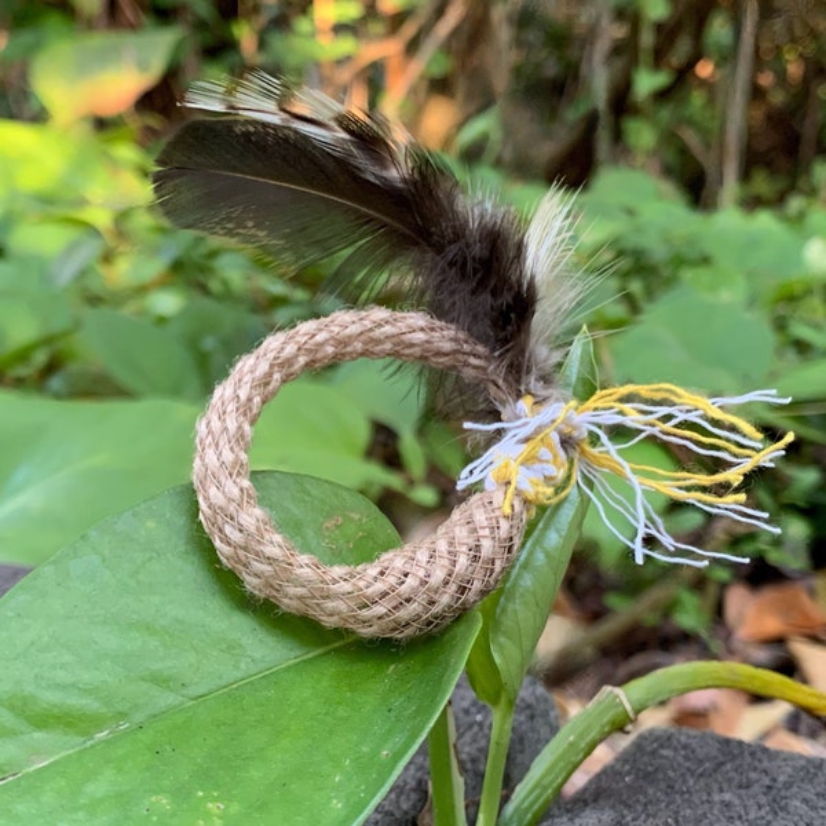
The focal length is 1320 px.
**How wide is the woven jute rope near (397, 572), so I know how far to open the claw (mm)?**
~58 millimeters

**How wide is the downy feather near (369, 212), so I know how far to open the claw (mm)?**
~30 millimeters

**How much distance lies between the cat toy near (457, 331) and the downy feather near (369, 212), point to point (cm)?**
~3.0 centimeters

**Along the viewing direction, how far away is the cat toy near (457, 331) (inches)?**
~10.3 inches

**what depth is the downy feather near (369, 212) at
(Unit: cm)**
~26.6 centimeters

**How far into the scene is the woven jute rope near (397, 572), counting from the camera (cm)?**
~22.8 centimeters

